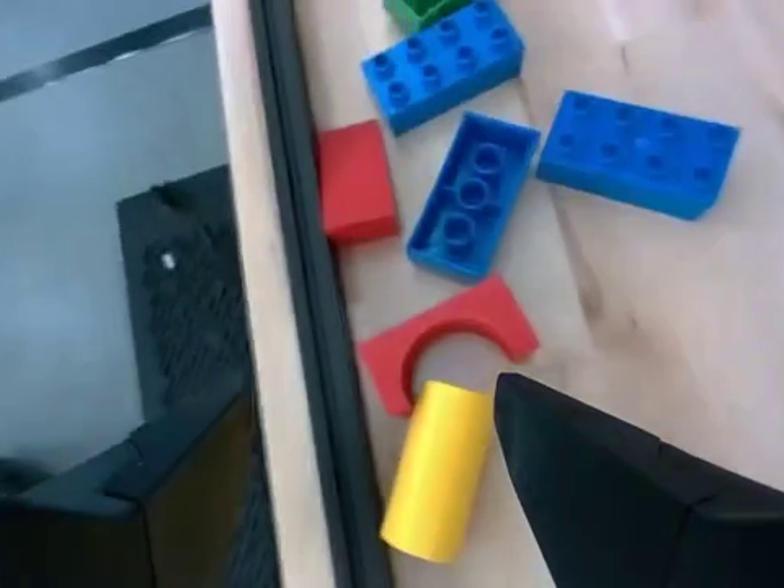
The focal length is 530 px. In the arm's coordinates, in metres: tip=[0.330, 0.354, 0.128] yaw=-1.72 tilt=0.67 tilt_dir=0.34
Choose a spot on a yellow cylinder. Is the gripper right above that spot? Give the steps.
Yellow cylinder: pixel (432, 467)
Spot straight below the gripper: (440, 404)
Gap right in the image ~ -0.004 m
Gap up in the image ~ -0.022 m
Image right, in the arm's axes = (cos(yaw), sin(yaw)) = (cos(-1.72), sin(-1.72)) = (-0.149, -0.989)
Image up, in the arm's axes = (-sin(yaw), cos(yaw)) = (0.989, -0.149)
Move = gap right * image right + gap up * image up = -0.004 * (-0.149, -0.989) + (-0.022) * (0.989, -0.149) = (-0.021, 0.007) m
Goal = tip + move = (0.330, 0.354) + (-0.021, 0.007) = (0.309, 0.361) m
Distance to move = sqrt((-0.021)**2 + 0.007**2) = 0.022 m
Lined up (within 0.02 m)? 0.022 >= 0.02, so no
